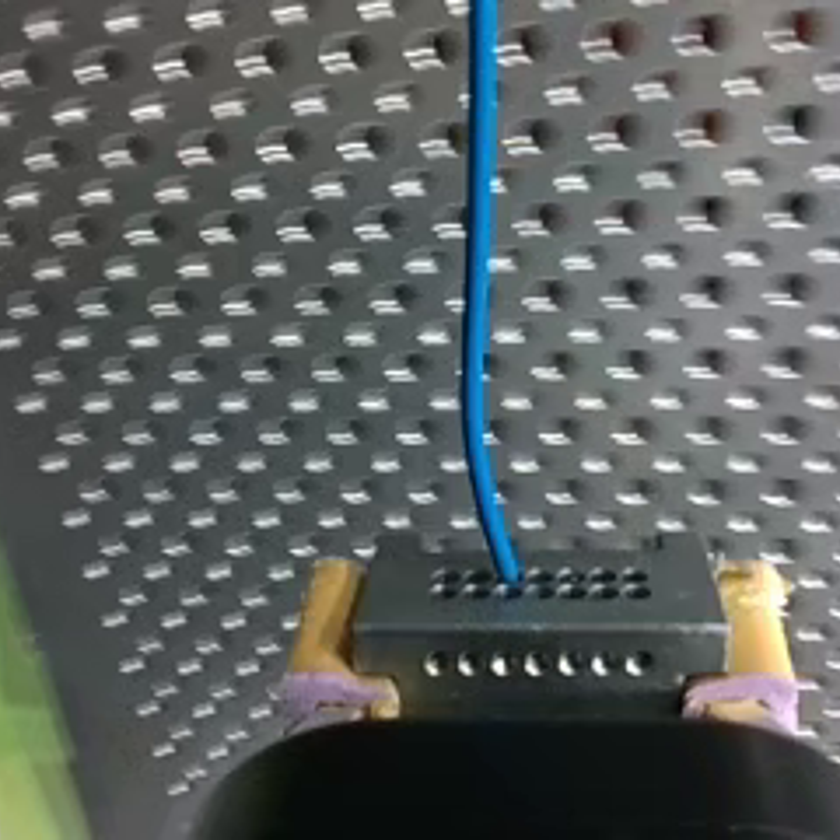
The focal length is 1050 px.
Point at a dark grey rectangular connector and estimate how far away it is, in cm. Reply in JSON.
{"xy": [579, 642], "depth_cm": 11.1}
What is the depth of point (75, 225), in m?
0.270
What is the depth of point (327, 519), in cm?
31.4
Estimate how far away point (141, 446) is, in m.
0.304
